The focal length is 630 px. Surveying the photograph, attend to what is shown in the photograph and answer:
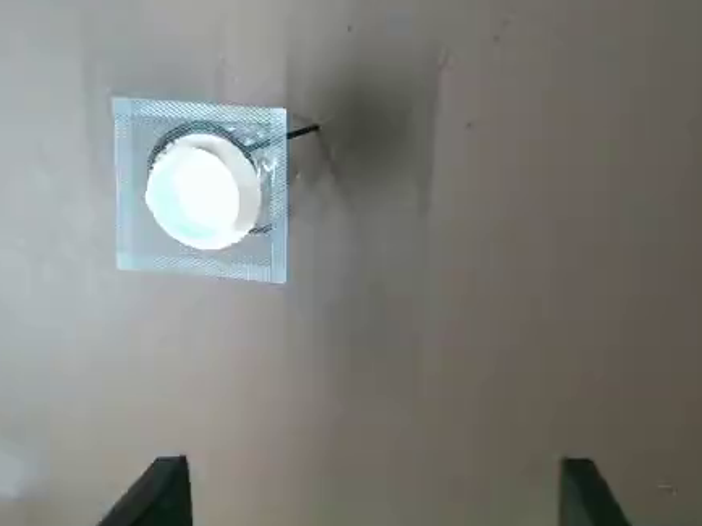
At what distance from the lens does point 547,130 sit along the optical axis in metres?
0.53

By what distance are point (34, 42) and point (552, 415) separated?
0.59 m

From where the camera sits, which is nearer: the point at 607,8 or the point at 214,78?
the point at 607,8

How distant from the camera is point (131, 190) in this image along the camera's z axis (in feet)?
1.54

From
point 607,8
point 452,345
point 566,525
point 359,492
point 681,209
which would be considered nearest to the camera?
point 566,525

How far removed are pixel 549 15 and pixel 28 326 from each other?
0.58m

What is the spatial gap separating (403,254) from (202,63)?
0.25m

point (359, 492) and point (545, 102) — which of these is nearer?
point (545, 102)

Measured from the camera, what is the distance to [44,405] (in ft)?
2.25

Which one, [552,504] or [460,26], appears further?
[552,504]

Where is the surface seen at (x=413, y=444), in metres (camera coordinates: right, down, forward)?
(0.064, 0.183, 0.633)

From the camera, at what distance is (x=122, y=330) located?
25.55 inches

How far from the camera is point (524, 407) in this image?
1.983 ft

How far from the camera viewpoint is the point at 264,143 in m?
0.44

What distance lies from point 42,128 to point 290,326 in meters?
0.29

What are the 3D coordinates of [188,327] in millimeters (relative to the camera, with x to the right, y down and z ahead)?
(-158, 63, 637)

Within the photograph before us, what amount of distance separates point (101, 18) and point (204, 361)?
1.090ft

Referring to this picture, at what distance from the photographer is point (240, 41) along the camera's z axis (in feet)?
1.82

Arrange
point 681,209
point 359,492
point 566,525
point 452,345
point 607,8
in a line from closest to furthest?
1. point 566,525
2. point 607,8
3. point 681,209
4. point 452,345
5. point 359,492

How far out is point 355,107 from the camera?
1.821ft

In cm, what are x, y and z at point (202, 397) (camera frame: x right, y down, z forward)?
(-14.8, 13.6, 65.5)

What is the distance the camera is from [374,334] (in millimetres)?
609

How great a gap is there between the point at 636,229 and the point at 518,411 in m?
0.21
